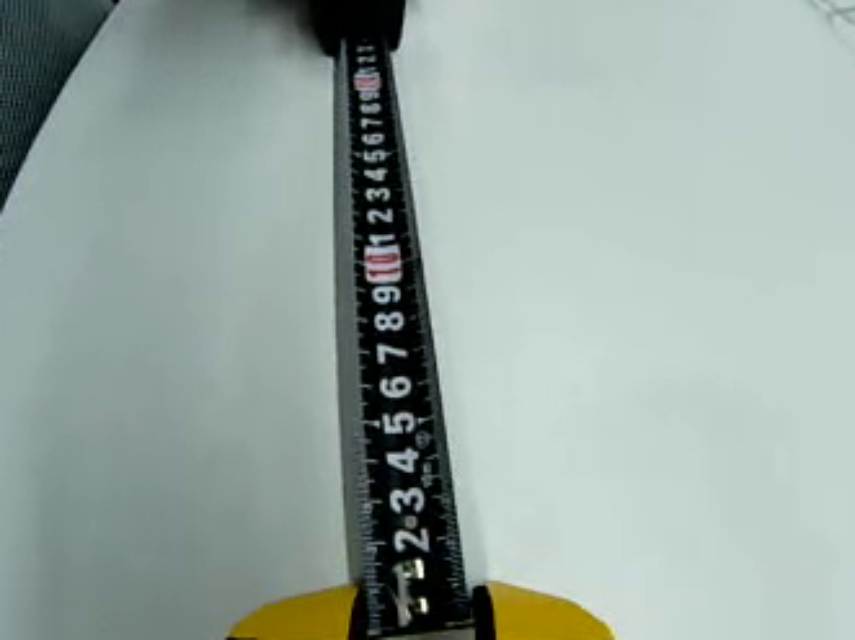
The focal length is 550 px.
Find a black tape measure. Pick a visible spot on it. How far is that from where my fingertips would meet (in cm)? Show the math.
Where the fingertips would meet: at (436, 566), depth: about 12.5 cm
Black tape measure: at (401, 496), depth: about 12.7 cm
Ahead = object depth - fingertip depth = 12.7 - 12.5 = 0.2 cm
Right of the fingertips: about -0.9 cm
Down from the fingertips: about -1.9 cm
Total distance = sqrt(ahead^2 + right^2 + down^2) = sqrt(0.2^2 + (-0.9)^2 + (-1.9)^2) = 2.1 cm
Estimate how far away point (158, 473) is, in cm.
13.8
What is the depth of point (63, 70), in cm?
27.2
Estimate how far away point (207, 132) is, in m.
0.210
